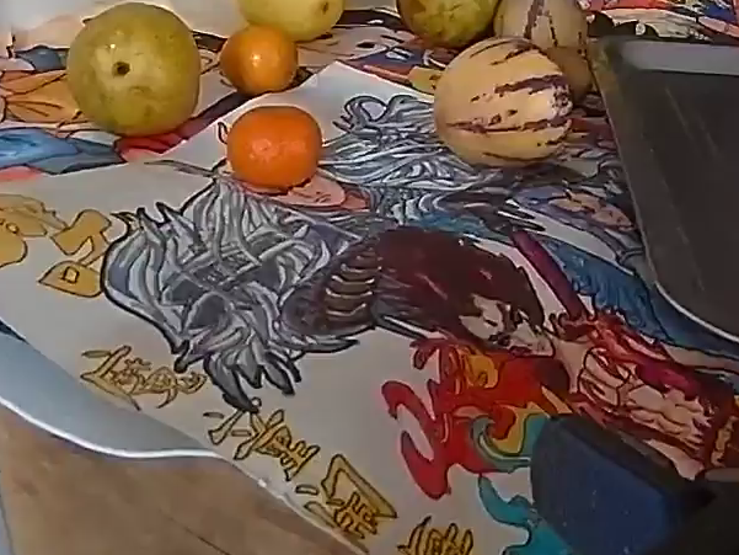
Input: Is the horizontal gap from the striped melon-like fruit seen at x=504, y=100 to the right edge bigger than half the image width?
Output: no
Input: Which side of the large green-yellow fruit seen at x=132, y=69 is the striped melon-like fruit seen at x=504, y=100 on, right or left?
Output: right
